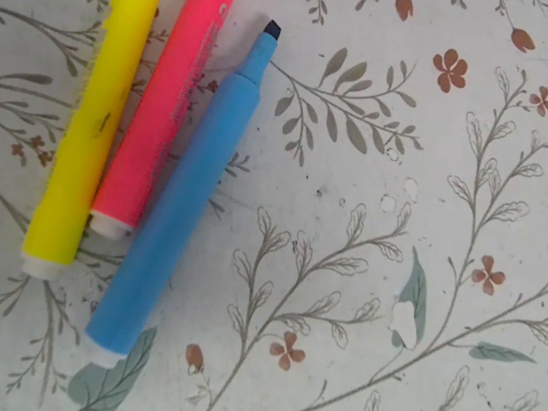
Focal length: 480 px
<question>Determine whether the yellow pen is positioned at a distance of less than 0.099m from the camera.</question>
<answer>No</answer>
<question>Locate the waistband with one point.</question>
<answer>Not in this picture</answer>
